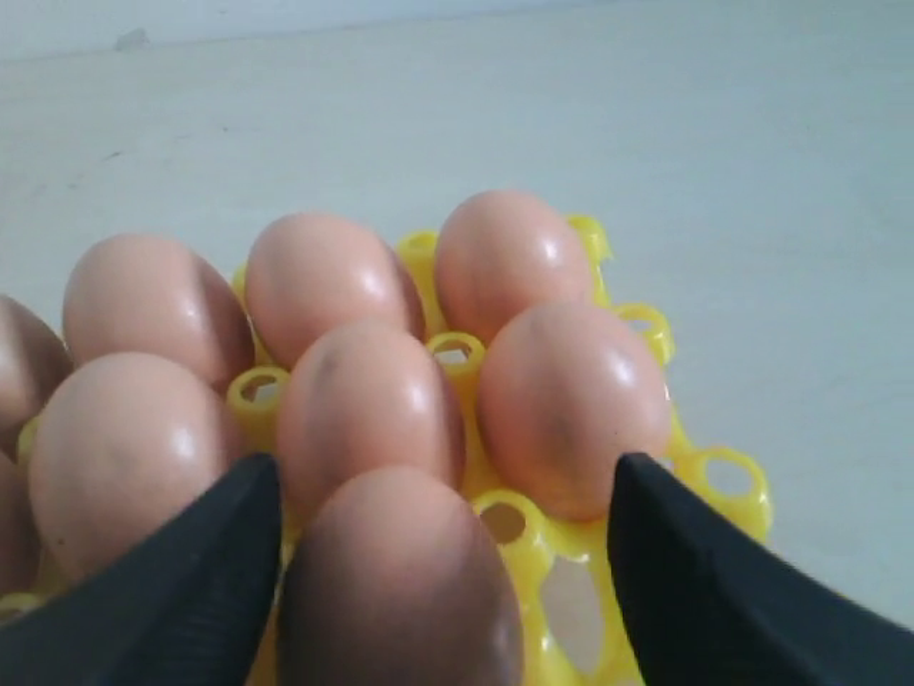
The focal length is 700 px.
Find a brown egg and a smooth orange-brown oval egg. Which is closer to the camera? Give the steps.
Brown egg: at (397, 593), depth ~ 9.9 cm
Smooth orange-brown oval egg: at (509, 253), depth ~ 17.3 cm
Comparison: 9.9 < 17.3
Closer to the camera: brown egg
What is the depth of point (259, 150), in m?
0.344
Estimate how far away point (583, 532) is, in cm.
14.7
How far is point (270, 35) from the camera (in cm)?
44.2
